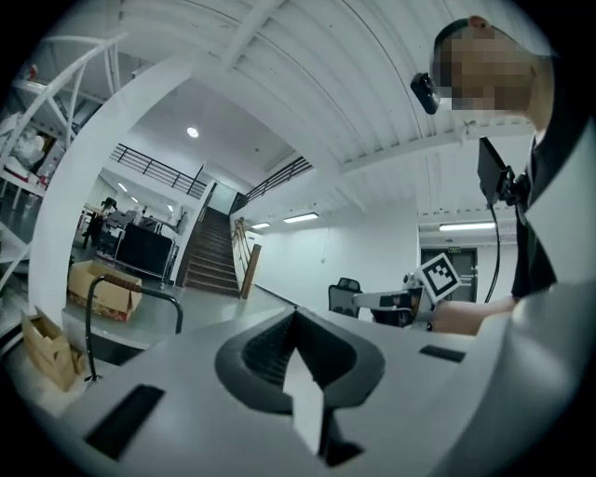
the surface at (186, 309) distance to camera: 1.43 metres
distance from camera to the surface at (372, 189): 2.35 metres
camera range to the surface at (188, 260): 2.27 metres
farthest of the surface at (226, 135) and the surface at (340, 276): the surface at (226, 135)
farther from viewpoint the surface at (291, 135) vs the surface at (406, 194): the surface at (406, 194)
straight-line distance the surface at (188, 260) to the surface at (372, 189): 3.71 metres
